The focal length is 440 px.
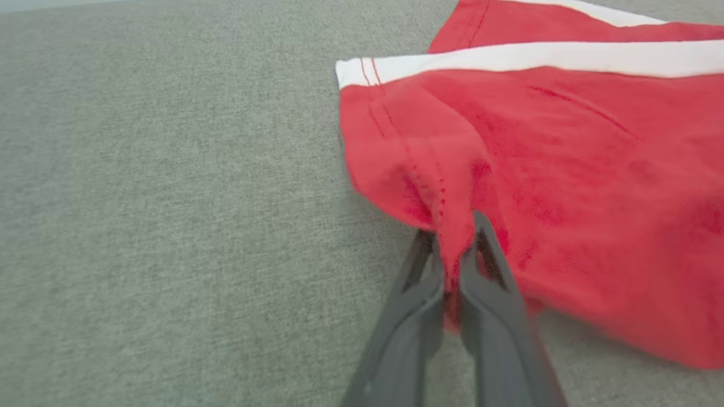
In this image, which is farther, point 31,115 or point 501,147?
point 31,115

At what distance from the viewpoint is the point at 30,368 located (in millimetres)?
133

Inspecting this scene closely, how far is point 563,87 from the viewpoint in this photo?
19.3 centimetres

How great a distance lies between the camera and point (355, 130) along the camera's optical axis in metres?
0.171

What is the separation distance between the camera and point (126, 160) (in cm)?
18.2

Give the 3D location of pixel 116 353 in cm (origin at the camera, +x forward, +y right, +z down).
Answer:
(13.3, -6.8, 4.2)

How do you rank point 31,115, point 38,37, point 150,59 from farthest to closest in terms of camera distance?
point 38,37, point 150,59, point 31,115

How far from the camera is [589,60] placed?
0.205 meters

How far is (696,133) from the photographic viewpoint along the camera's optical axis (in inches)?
6.31

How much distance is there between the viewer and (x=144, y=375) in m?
0.129

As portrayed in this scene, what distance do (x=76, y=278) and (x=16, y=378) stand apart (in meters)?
0.031

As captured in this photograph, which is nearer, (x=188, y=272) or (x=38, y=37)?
(x=188, y=272)

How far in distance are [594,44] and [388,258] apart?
166mm

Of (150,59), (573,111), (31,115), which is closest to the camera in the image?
(573,111)

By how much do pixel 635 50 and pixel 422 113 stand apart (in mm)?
143

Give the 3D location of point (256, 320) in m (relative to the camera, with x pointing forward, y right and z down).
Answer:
(0.136, -0.030, 0.035)

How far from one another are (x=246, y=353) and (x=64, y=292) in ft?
0.200

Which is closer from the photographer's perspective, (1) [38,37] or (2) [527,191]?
(2) [527,191]

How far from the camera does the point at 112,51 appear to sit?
23.9 centimetres

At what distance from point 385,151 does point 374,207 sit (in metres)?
0.029

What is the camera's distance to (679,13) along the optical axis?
10.40 inches

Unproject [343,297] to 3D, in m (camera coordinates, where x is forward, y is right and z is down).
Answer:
(0.138, -0.005, 0.029)

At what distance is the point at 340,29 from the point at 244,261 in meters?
0.152
